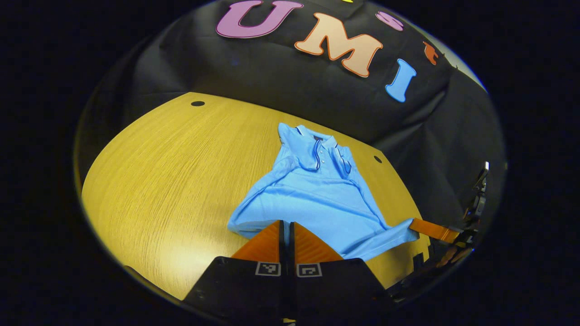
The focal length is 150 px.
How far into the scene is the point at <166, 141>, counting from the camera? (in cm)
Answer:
Looks like 24.6 cm.
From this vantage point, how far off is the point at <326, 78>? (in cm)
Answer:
Roughly 46.1 cm.
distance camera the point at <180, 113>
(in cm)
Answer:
It's about 34.0 cm away.
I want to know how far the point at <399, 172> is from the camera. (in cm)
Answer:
Depth: 61.6 cm.
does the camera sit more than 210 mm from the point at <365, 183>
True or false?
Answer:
True.
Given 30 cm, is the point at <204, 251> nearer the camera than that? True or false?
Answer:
True.
